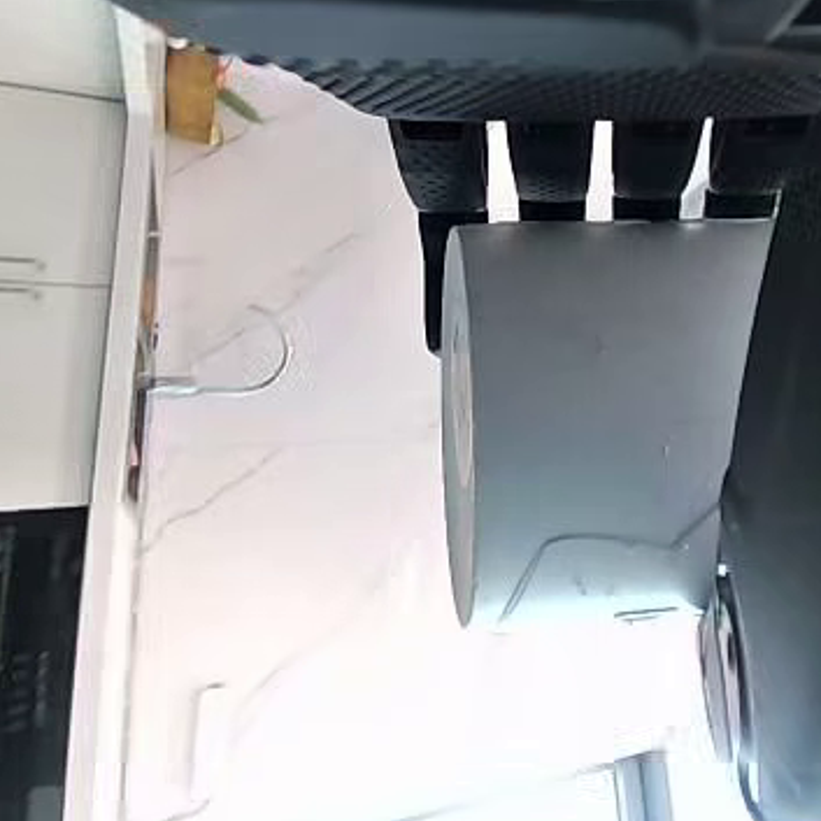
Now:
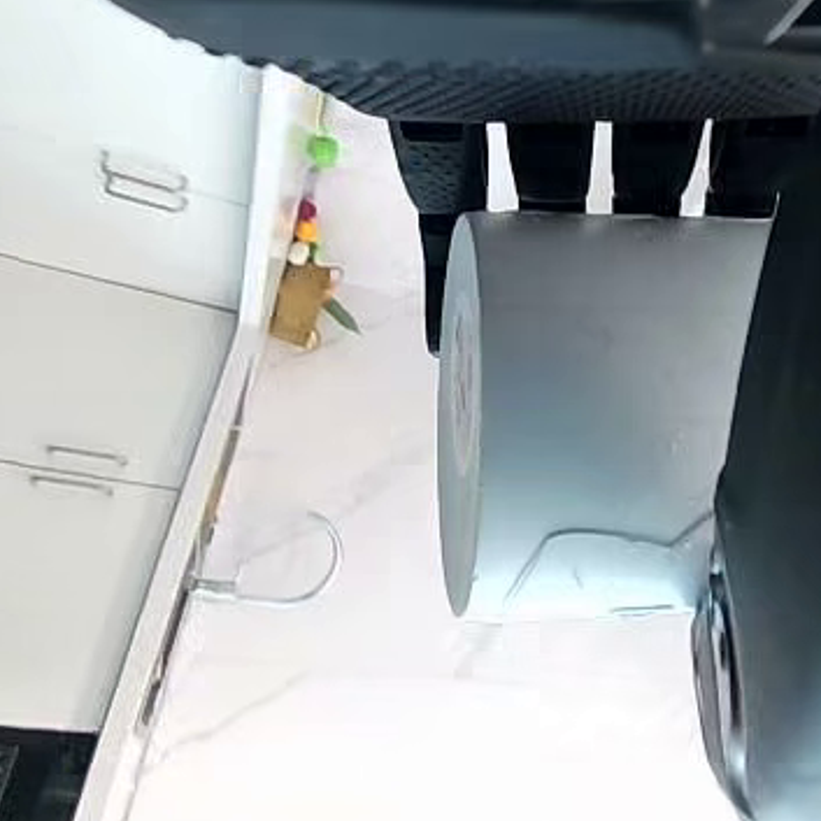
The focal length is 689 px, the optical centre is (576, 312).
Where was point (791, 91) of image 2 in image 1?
on the gripper
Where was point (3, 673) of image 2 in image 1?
out of view
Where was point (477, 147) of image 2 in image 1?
on the gripper
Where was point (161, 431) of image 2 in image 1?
[74, 231]
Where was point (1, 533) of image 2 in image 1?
out of view
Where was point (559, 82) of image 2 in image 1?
on the gripper
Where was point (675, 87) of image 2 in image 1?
on the gripper
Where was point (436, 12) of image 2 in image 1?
on the gripper
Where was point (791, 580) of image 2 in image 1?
on the gripper
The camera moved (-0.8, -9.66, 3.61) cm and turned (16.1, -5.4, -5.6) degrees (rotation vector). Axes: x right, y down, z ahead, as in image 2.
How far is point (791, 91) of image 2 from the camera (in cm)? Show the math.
Same point in image 1: it moves with the camera, so can't triangulate
Depth ≈ 7.5 cm
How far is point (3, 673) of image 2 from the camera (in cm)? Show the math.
Same point in image 1: out of view, so can't triangulate
Depth ≈ 113.5 cm
